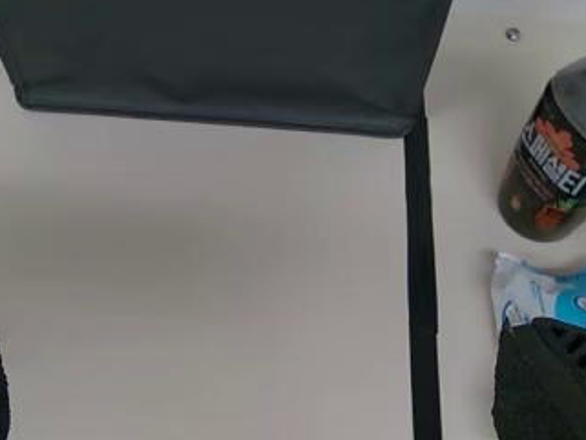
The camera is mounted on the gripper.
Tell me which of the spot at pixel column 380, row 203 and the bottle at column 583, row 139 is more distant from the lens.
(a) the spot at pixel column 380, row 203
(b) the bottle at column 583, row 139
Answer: a
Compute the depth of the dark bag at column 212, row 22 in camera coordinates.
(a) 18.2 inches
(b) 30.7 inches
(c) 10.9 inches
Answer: a
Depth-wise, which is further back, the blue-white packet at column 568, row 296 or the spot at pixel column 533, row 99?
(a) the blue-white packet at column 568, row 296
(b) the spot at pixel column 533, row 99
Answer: b
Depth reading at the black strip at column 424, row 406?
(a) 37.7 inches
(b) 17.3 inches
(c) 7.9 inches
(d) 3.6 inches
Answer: b
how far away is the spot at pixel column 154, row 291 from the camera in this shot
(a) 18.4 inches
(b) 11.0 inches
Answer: a
